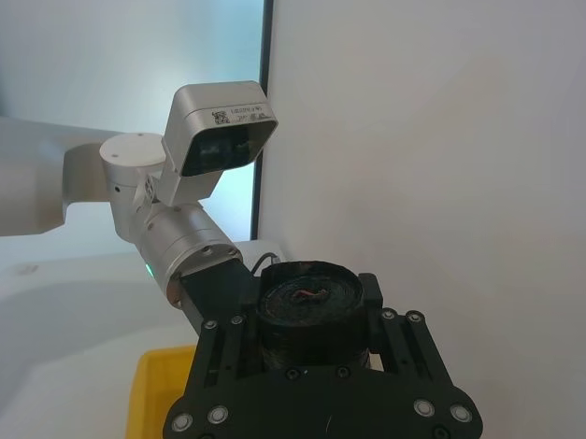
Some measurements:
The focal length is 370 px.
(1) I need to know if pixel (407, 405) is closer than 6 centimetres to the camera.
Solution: no
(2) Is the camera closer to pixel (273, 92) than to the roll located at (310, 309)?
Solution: no
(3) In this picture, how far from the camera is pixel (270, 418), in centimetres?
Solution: roughly 10.0 centimetres
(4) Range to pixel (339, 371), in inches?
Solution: roughly 4.5 inches
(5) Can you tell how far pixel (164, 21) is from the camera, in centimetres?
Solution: roughly 79.1 centimetres
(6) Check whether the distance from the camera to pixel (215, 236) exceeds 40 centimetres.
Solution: no
